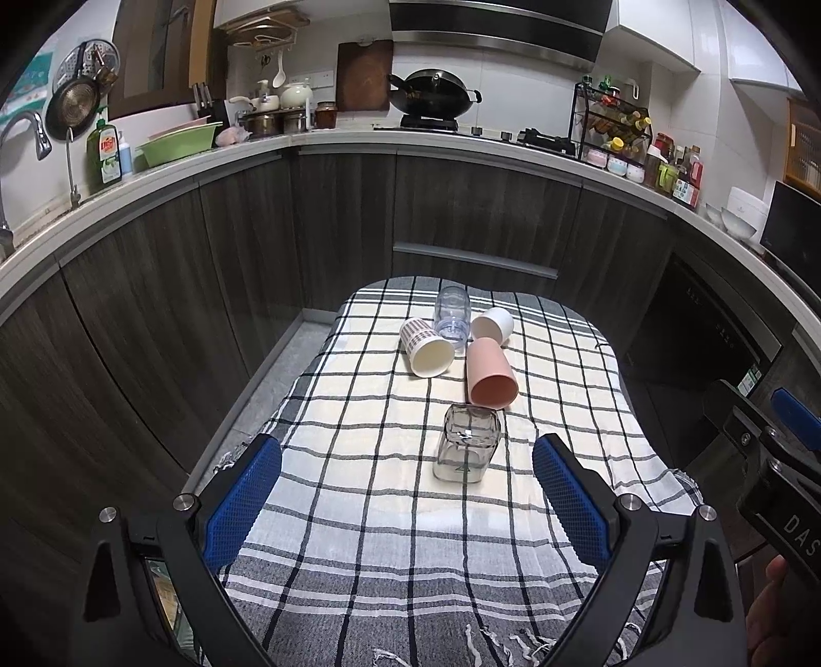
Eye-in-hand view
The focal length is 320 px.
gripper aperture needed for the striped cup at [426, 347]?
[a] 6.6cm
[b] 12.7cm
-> a
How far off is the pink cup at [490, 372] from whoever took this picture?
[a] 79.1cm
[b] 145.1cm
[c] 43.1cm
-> c
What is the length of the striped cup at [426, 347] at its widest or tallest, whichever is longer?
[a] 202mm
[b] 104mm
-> b
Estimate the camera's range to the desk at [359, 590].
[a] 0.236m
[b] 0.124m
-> a
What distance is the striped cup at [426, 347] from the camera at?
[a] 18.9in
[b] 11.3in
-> a
